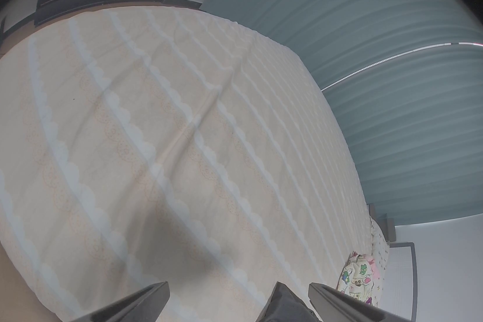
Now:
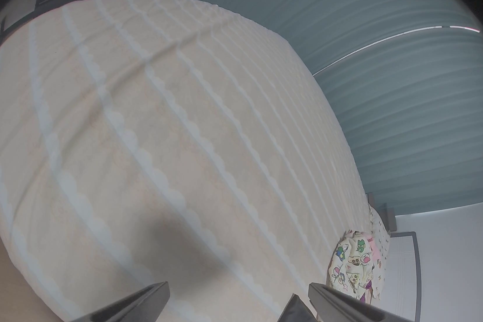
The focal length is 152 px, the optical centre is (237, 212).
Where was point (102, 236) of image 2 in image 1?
[193, 319]
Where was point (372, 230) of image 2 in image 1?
[373, 243]
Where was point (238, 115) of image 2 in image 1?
[276, 178]
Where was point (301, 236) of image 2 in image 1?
[317, 273]
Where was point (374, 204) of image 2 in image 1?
[375, 215]
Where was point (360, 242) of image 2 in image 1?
[363, 266]
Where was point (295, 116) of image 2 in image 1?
[315, 157]
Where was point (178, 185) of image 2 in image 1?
[241, 265]
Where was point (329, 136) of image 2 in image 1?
[339, 163]
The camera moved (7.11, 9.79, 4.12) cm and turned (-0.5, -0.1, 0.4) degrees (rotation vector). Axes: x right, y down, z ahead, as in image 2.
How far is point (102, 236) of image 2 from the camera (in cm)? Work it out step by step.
Match in image 1: (193, 319)
Lens distortion: too large to triangulate
Depth by eye: about 10.6 cm
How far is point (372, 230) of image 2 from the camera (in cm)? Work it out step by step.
Match in image 1: (373, 243)
Lens distortion: too large to triangulate
Depth by eye: about 96.4 cm
